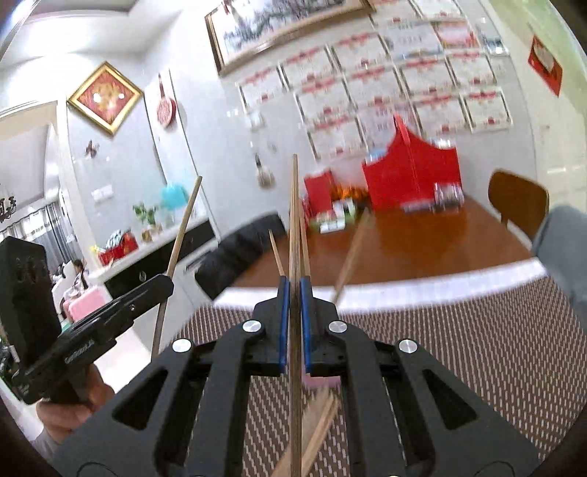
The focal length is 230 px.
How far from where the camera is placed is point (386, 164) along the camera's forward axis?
0.823 m

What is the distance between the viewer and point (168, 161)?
4.872 feet

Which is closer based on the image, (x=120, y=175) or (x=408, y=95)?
(x=408, y=95)

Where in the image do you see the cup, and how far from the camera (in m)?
(323, 382), 0.266 m

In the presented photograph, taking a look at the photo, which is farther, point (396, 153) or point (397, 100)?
point (397, 100)

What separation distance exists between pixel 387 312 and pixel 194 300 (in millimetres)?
1250

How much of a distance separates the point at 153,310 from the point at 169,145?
1159mm

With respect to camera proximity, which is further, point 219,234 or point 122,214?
point 219,234

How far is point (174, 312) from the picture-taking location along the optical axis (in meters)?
1.131

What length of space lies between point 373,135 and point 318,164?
31.7 cm

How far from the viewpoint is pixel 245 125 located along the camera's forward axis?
1197 millimetres

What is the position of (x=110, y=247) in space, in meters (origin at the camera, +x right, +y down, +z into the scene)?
(-1.019, 0.118, 0.943)

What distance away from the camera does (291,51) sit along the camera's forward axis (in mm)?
936

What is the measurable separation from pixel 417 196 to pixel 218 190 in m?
1.188

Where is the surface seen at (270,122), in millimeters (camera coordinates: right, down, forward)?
(-133, -565, 1141)

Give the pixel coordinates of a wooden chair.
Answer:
[517, 202]

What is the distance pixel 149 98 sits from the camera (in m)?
1.336

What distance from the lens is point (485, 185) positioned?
821mm

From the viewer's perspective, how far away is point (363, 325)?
14.02 inches
